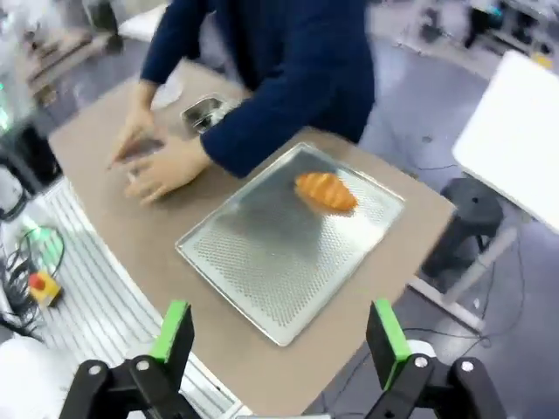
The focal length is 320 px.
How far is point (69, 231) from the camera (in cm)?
85.1
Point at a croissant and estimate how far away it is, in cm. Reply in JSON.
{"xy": [325, 188], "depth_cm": 64.8}
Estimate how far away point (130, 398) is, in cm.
8.4
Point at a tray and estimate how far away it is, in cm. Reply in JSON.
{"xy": [276, 257], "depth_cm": 61.2}
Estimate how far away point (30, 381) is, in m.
0.569
